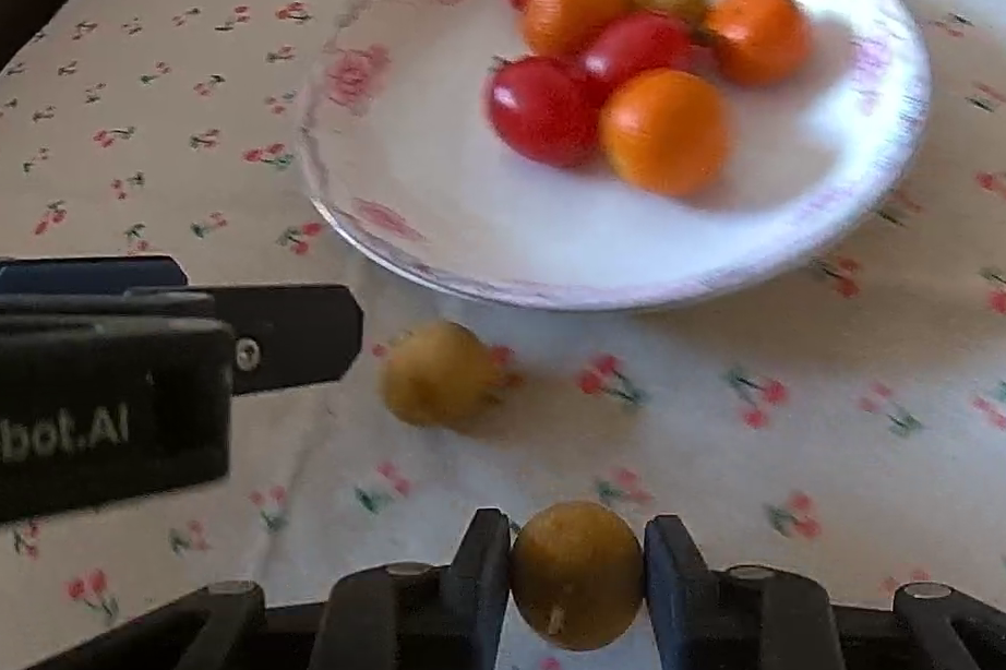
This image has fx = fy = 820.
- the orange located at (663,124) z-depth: 20.6 cm
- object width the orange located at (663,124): 3.5 cm
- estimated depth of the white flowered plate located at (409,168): 23.9 cm
